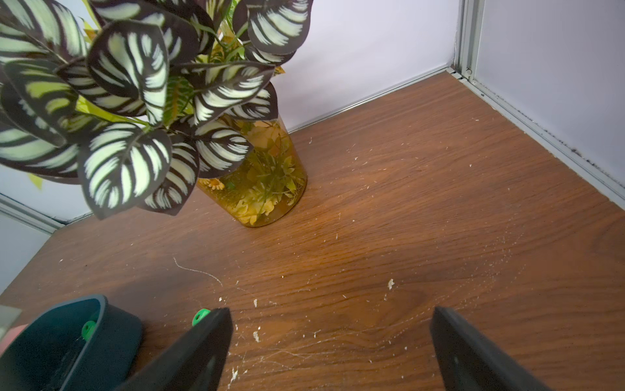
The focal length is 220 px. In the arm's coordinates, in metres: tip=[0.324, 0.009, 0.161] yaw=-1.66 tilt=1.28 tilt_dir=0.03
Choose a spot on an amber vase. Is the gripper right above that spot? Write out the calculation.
Amber vase: pixel (257, 193)
Going straight down, the gripper lands at: (384, 380)
Gap right in the picture ≈ -0.132 m
Gap up in the picture ≈ 0.196 m
Picture right, in the arm's axes = (cos(yaw), sin(yaw)) = (cos(-1.66), sin(-1.66)) = (-0.089, -0.996)
Picture up, in the arm's axes = (-sin(yaw), cos(yaw)) = (0.996, -0.089)
Move = gap right · picture right + gap up · picture up = -0.132 · (-0.089, -0.996) + 0.196 · (0.996, -0.089) = (0.207, 0.114) m
Target = tip + move = (0.324, 0.009) + (0.207, 0.114) = (0.531, 0.123) m
Distance to move = √(0.207² + 0.114²) = 0.236 m
Lined up (within 0.02 m)? 0.236 ≥ 0.02, so no
